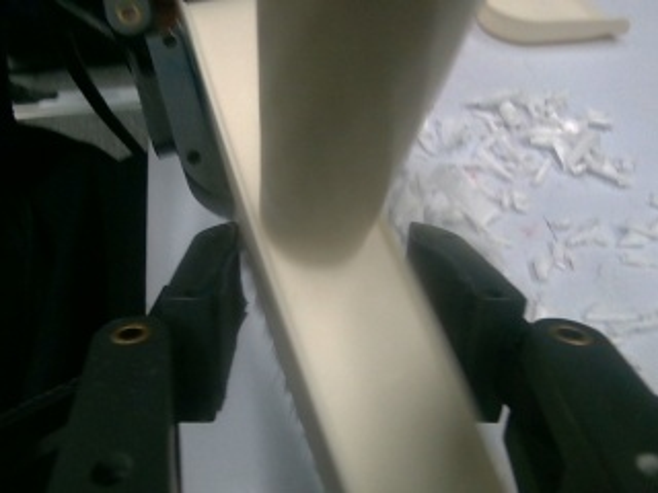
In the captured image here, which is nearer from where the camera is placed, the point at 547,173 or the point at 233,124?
the point at 233,124

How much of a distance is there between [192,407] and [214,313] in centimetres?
1.6

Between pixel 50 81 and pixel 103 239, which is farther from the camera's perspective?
pixel 50 81

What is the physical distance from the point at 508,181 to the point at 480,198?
24 millimetres

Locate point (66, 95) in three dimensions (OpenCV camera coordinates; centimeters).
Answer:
(-76.4, -44.2, 123.1)

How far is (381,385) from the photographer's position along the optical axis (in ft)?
0.267

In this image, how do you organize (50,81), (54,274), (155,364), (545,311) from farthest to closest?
(50,81)
(54,274)
(545,311)
(155,364)

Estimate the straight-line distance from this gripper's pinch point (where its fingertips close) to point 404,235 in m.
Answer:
0.123

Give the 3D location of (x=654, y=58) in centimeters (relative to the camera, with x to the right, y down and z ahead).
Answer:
(23.2, -13.5, 34.2)

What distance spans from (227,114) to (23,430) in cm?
9.0

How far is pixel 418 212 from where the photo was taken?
0.784ft

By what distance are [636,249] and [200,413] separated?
0.803 ft

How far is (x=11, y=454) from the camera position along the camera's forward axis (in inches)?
2.13

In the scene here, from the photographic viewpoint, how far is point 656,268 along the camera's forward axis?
0.772ft

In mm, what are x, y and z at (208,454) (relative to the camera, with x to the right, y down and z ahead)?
(-46, 80, 168)

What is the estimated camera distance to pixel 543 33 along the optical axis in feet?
1.103

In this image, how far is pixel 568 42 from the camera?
34.8cm

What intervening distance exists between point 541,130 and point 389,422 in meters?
0.262

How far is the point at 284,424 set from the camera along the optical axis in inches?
6.97

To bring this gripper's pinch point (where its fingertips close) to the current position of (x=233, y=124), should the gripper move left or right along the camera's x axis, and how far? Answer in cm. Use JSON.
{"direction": "left", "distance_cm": 2.4}

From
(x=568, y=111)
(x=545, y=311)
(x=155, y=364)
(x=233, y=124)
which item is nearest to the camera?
(x=155, y=364)

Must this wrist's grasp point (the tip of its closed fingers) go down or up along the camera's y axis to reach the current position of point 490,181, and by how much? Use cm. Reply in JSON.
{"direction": "up", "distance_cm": 4.3}

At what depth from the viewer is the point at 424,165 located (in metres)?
0.260

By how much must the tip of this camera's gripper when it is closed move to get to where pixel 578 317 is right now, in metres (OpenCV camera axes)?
(0.116, 0.026, 0.103)

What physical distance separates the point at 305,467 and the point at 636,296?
17.4 centimetres

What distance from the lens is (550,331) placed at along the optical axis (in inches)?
2.93

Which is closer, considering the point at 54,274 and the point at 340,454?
the point at 340,454
